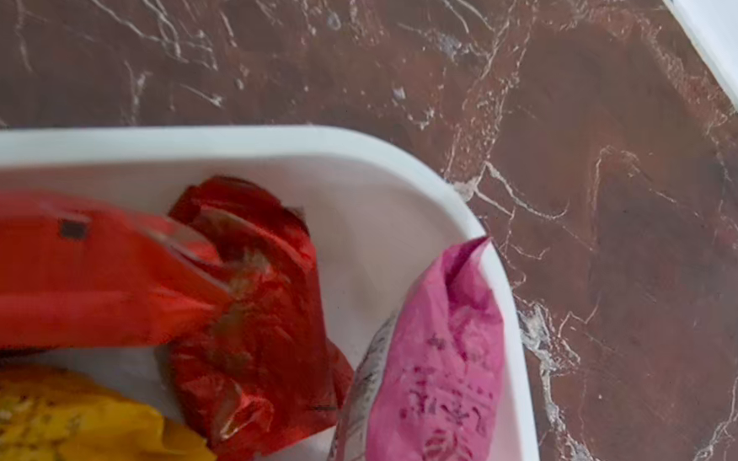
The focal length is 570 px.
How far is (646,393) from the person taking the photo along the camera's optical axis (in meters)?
0.253

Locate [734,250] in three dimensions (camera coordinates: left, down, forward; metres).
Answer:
(-0.193, 0.011, 0.295)

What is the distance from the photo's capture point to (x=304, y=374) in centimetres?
14.6

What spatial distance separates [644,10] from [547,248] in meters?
0.125

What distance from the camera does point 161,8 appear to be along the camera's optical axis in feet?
0.592

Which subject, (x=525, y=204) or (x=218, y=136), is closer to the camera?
(x=218, y=136)

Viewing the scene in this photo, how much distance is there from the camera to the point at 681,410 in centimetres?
26.2

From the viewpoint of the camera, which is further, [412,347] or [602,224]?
[602,224]

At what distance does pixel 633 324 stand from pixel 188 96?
20.5 centimetres

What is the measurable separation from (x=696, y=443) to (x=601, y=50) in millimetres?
182

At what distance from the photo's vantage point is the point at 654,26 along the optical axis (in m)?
0.285

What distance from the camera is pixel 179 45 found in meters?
0.181

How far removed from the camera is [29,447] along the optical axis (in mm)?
93

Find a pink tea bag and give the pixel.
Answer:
[422,402]

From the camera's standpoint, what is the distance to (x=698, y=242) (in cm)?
28.2

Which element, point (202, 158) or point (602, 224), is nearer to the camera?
point (202, 158)

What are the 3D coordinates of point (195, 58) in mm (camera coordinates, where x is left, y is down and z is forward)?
(52, -46, 183)

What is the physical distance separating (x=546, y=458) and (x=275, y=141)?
173 millimetres
